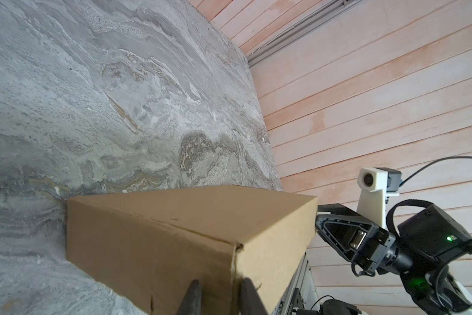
tool-frame planar TCP move to the cardboard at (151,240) (millimeters; count left and up as positive):
(37, 6)
fingertips to the cardboard along approach axis (millimeters):
25
